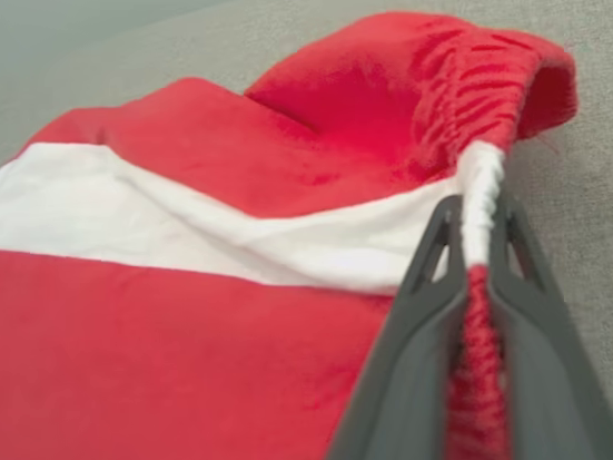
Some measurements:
1. what is the distance from camera to the spot at 9,13 minus the distance to the spot at 540,155
Use centimetres. Round it. Tell me briefly.
Depth difference is 67 cm.
2. Could you estimate how far the spot at 586,158 is from the camera in centimetres? Round it. Tell me briefly.
Depth: 18 cm.
3. The spot at 585,211 and the spot at 8,40: distance in centimetres? Round it. Tell me briefly.
Straight line: 94 cm.
